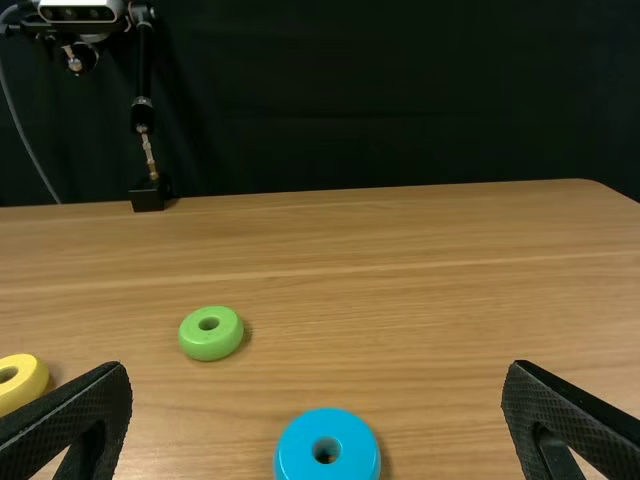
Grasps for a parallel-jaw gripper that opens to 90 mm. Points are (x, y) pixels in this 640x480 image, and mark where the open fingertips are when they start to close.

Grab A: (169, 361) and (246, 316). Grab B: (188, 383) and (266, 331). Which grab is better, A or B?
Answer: A

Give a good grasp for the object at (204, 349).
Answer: [[168, 351], [255, 327]]

